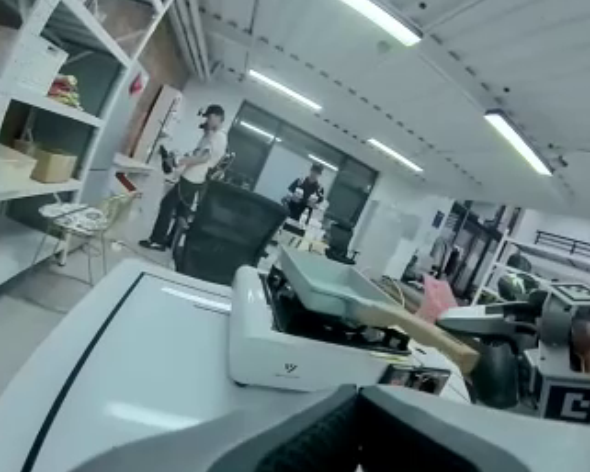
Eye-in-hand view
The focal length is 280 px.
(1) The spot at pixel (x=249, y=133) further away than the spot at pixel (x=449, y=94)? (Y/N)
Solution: Y
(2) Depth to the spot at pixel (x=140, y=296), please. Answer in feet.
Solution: 1.4 ft
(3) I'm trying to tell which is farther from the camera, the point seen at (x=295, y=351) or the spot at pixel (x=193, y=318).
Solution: the spot at pixel (x=193, y=318)
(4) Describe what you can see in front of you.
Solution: The view is tilted and shows a white table with a white appliance-like device on it, with a pale grey-green tray or pan-like object resting on top. Behind it are a black office chair and two people wearing dark caps, one in a light top and one in dark clothing. Shelves line the sides of the room, and long bright lights run along the ceiling.
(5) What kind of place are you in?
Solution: An indoor workshop or lab
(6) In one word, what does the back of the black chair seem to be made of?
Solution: Mesh
